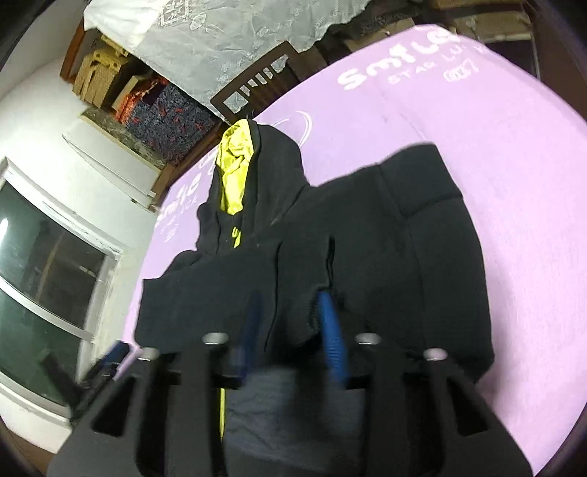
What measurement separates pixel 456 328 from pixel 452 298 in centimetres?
1.6

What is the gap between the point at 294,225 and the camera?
0.182 metres

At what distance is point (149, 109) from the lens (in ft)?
3.340

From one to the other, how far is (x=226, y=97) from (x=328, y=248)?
77.4 centimetres

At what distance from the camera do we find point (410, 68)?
0.219 metres

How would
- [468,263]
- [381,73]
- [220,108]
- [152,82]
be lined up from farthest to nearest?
[152,82], [220,108], [381,73], [468,263]

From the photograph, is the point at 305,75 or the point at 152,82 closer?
the point at 305,75

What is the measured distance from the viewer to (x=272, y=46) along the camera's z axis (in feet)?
2.153

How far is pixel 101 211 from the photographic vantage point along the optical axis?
97.7cm

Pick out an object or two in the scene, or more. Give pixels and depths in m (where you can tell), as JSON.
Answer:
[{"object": "hood", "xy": [234, 173], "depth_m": 0.317}, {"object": "window", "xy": [44, 275]}]

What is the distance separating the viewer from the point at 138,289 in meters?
0.469

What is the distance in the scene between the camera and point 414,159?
0.419 ft

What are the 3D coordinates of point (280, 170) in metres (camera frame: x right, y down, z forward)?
(-0.012, -0.078, 0.248)

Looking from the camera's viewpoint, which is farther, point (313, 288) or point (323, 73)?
point (323, 73)

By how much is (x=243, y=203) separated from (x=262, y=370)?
0.187 metres

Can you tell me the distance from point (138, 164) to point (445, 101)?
5.269 ft

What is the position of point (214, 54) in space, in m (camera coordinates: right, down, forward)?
(-0.318, -0.781, 0.665)

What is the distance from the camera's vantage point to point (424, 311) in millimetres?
94
